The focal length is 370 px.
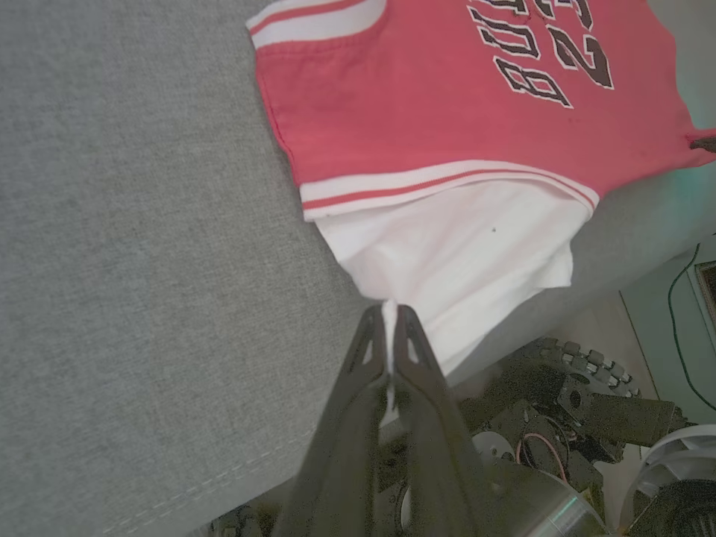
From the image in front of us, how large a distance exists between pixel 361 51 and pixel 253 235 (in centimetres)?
10.4

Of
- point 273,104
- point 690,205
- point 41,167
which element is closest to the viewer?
point 41,167

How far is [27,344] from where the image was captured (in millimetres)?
131

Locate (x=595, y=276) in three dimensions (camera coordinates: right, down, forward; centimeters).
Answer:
(18.8, 0.6, 27.2)

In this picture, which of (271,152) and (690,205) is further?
(690,205)

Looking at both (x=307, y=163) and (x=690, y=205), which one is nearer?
(x=307, y=163)

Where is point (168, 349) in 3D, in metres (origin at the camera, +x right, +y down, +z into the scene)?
(-0.075, 0.032, 0.148)

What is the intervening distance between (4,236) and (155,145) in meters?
0.060

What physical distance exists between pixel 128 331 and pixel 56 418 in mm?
38

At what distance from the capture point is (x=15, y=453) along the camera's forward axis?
0.126 meters

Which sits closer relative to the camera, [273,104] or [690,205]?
[273,104]

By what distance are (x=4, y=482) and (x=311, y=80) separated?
19.5 cm

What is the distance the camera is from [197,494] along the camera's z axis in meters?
0.151

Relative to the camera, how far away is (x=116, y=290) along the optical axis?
0.469ft

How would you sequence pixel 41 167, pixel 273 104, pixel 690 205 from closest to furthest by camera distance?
pixel 41 167
pixel 273 104
pixel 690 205

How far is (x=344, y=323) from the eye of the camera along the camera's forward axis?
17.9cm

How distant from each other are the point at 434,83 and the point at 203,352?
0.176 meters

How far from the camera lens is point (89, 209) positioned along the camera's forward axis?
14.2 cm

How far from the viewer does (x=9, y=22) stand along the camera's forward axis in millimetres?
139

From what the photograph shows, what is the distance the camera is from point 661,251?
12.59 inches

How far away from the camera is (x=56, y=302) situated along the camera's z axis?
0.443 feet

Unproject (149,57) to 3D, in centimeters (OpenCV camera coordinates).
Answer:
(-8.5, -8.7, 15.6)

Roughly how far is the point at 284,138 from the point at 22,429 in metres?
0.148
